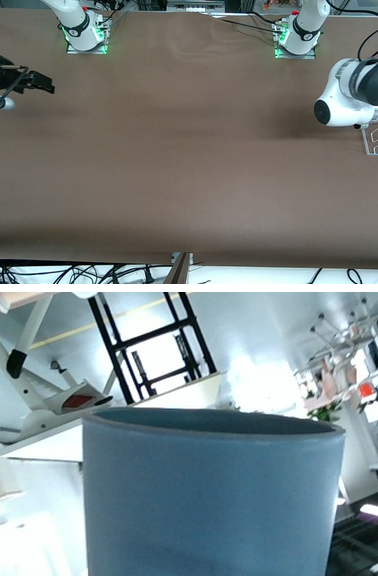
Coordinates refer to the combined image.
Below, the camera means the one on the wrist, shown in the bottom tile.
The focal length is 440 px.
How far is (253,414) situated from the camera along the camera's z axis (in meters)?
0.15

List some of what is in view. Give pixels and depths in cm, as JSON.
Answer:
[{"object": "cup", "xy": [211, 547], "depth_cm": 10.4}]

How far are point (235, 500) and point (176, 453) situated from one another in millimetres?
17

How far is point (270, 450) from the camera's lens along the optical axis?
9.7 centimetres

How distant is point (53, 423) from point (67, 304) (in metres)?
1.02

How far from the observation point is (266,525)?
104 millimetres

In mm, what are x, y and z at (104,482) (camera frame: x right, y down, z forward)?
(-21, 12, 112)

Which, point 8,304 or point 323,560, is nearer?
point 323,560

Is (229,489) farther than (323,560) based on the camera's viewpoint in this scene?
No

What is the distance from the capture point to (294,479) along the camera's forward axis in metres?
0.10

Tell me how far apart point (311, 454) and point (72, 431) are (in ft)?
5.55

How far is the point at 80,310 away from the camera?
2606 mm

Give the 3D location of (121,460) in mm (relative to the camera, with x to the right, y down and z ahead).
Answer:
(-16, 6, 105)

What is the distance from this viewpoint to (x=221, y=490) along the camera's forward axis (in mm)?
99

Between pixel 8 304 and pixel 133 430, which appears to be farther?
pixel 8 304

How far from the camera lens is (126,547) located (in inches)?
4.36

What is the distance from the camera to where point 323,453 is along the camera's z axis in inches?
4.16

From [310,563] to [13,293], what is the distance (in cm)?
23.9
